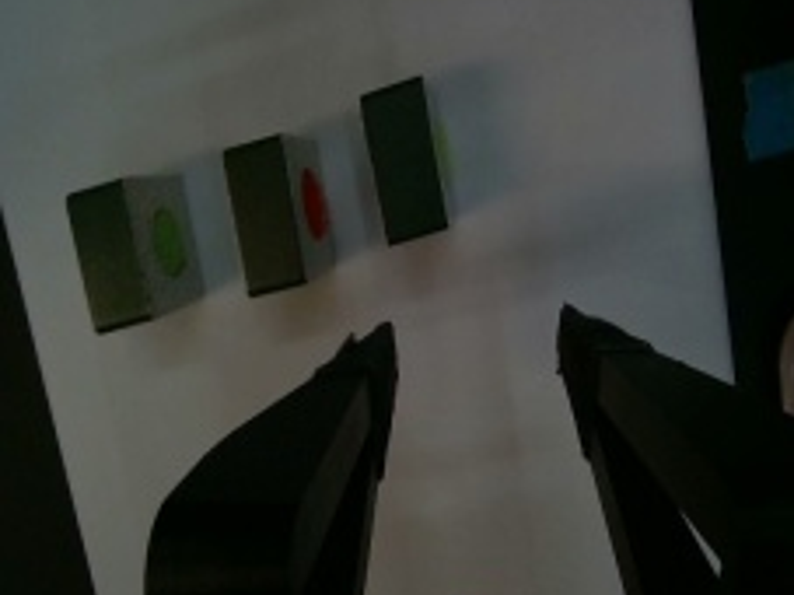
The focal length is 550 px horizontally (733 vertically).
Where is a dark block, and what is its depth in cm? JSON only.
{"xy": [397, 120], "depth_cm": 17.1}
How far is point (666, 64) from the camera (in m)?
0.197
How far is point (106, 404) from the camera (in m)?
0.226
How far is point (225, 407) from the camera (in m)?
0.223
